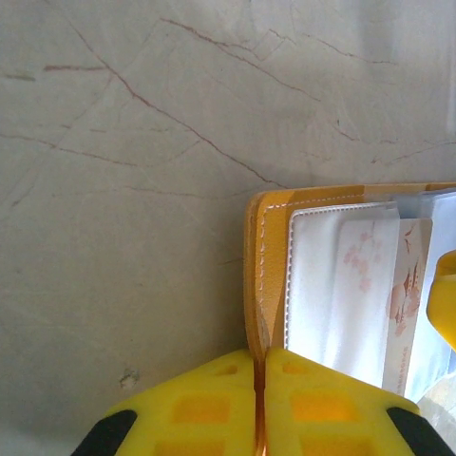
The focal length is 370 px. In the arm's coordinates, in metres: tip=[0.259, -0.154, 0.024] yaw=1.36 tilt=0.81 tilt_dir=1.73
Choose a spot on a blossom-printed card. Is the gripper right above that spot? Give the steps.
Blossom-printed card: at (416, 230)
Going straight down, the gripper lands at: (237, 358)
Offset right in the image ≈ 0.076 m
Offset up in the image ≈ 0.026 m
Image right, in the arm's axes = (cos(yaw), sin(yaw)) = (cos(1.36), sin(1.36)) = (0.209, 0.978)
Image up, in the arm's axes = (-sin(yaw), cos(yaw)) = (-0.978, 0.209)
Move = offset right × image right + offset up × image up = 0.076 × (0.209, 0.978) + 0.026 × (-0.978, 0.209) = (-0.010, 0.080) m
New position = tip + move = (0.259, -0.154) + (-0.010, 0.080) = (0.249, -0.074) m
Length of the move = √((-0.010)² + 0.080²) = 0.081 m
Lined up (within 0.02 m)? 0.081 ≥ 0.02, so no
